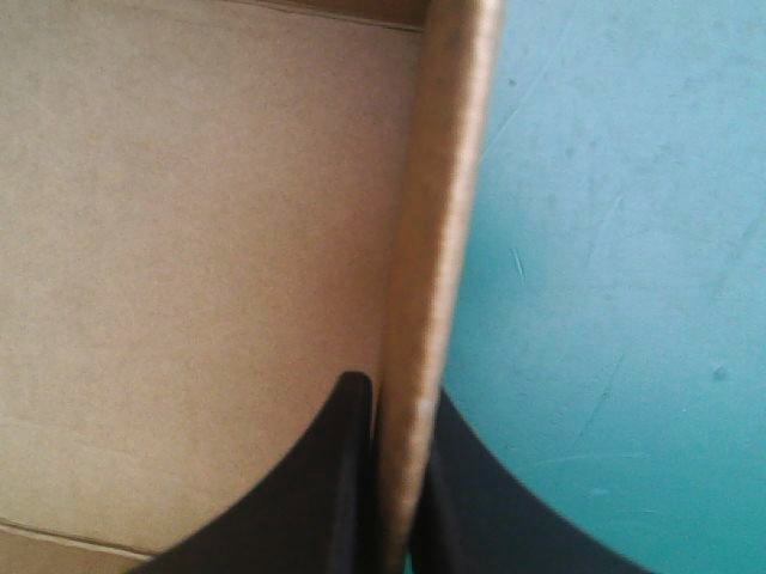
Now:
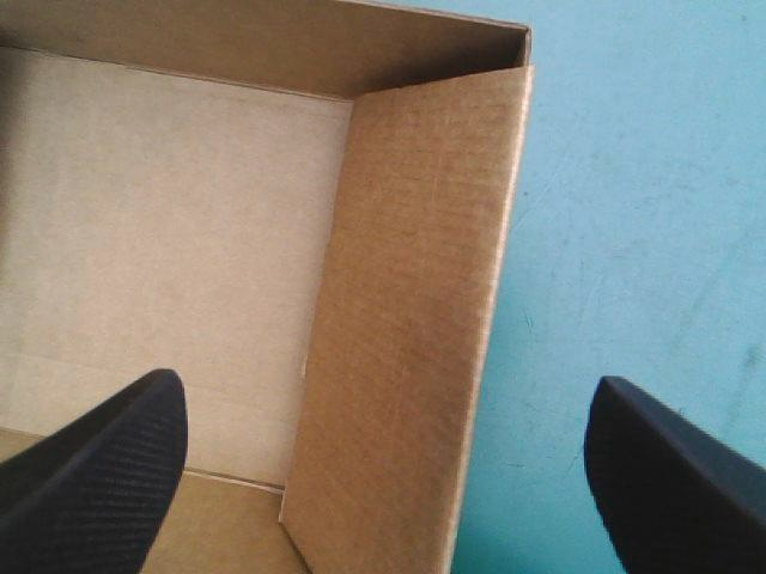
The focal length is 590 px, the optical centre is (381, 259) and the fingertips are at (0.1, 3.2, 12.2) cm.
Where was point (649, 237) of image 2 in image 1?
[688, 138]
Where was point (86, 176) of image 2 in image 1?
out of view
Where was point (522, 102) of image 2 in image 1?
out of view
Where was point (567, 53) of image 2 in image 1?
out of view
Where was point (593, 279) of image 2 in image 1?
[607, 202]
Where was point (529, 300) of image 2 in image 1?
[519, 237]
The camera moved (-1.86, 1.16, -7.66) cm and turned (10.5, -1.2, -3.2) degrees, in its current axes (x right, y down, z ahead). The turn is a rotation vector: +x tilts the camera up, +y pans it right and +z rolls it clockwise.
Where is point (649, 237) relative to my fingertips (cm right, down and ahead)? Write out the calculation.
Same point in image 1: (688, 138)
Lens distortion: small
With the camera's turn undone = (688, 138) rotated by (-10.5, 1.2, 3.2) degrees = (701, 264)
Parallax in x = 701 - 649 = 52 px
Pixels from centre = 701 - 381 = 320 px
Depth = (focal length * move right - pixels from centre * move ahead) / parallax = (590 * (-1.86) - 320 * (-7.66)) / 52 = (-1097.4 - (-2451.2)) / 52 = 1353.8 / 52 = 26.0 cm
Right of the camera = (x - centre x) * depth / focal length = (649 - 381) * 26.0 / 590 = 11.8 cm
Down from the camera = (y - centre y) * depth / focal length = (237 - 259) * 26.0 / 590 = -1.0 cm
From the fingertips = (right, down, depth) - fingertips = (11.8, -1.0, 26.0) - (0.1, 3.2, 12.2) = (11.7, -4.2, 13.8) cm
Would the fingertips close on that exact spot? no
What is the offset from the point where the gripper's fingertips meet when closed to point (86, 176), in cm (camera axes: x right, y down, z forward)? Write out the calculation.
Same point in image 1: out of view, so can't triangulate
Depth: about 27.1 cm
Right of the camera: about -13.4 cm
Down from the camera: about -3.8 cm
From the fingertips = (right, down, depth) - fingertips = (-13.4, -3.8, 27.1) - (0.1, 3.2, 12.2) = (-13.5, -7.0, 14.9) cm
Would the fingertips close on that exact spot? no
